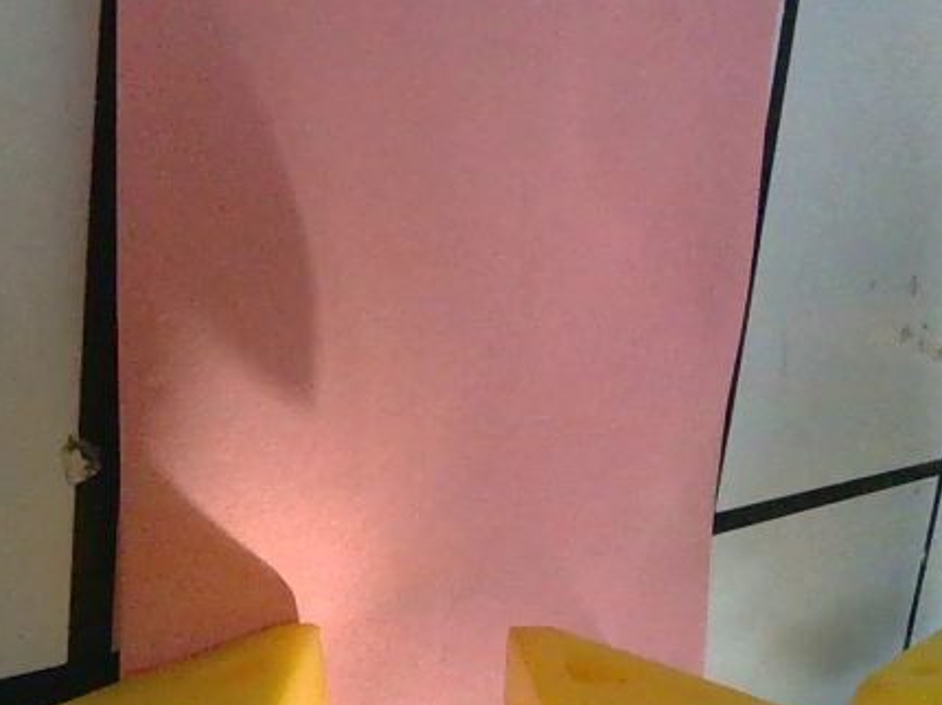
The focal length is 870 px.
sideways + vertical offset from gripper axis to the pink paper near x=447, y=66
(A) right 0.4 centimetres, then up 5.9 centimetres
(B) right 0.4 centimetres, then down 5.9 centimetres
(A) right 0.4 centimetres, then up 5.9 centimetres
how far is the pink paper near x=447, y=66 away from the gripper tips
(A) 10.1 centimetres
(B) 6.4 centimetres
(B) 6.4 centimetres
